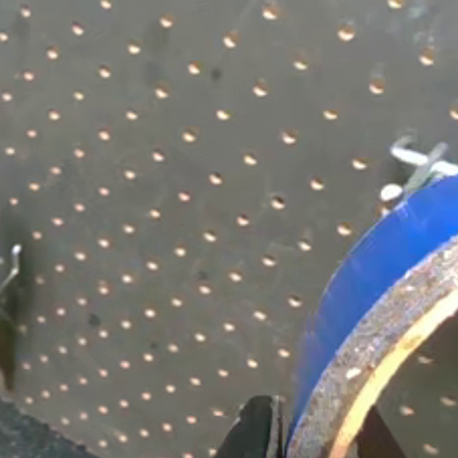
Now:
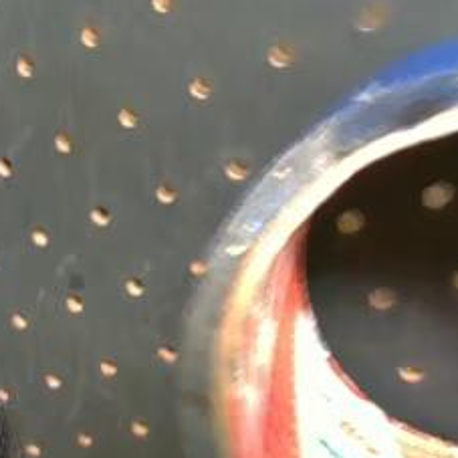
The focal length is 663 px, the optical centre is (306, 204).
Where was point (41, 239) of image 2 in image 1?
[181, 251]
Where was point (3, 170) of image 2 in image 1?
[155, 214]
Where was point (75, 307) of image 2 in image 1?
[205, 290]
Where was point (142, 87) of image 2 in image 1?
[220, 161]
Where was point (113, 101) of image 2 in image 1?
[206, 170]
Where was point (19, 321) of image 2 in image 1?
[176, 302]
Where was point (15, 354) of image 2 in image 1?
[177, 321]
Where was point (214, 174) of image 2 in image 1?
[266, 206]
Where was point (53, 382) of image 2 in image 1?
[200, 337]
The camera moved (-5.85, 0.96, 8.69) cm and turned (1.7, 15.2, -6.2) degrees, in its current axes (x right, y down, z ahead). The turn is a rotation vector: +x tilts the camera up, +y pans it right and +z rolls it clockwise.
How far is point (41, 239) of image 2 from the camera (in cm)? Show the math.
Match in image 1: (181, 251)
Lens distortion: small
With the camera's turn undone = (181, 251) rotated by (-1.7, -15.2, 6.2) degrees = (-22, 251)
Shift in x = -22 - 41 = -63 px
Pixels from centre = -22 - 306 = -328 px
Depth = (focal length * move right - pixels from centre * move ahead) / shift = (663 * (-5.85) - (-328) * 8.69) / (-63) = (-3878.55 - (-2850.32)) / (-63) = -1028.23 / (-63) = 16.3 cm
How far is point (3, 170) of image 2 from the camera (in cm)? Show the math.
Match in image 1: (155, 214)
Lens distortion: small
With the camera's turn undone = (155, 214) rotated by (-1.7, -15.2, 6.2) degrees = (-48, 208)
Shift in x = -48 - 3 = -51 px
Pixels from centre = -48 - 306 = -354 px
Depth = (focal length * move right - pixels from centre * move ahead) / shift = (663 * (-5.85) - (-354) * 8.69) / (-51) = (-3878.55 - (-3076.26)) / (-51) = -802.29 / (-51) = 15.7 cm
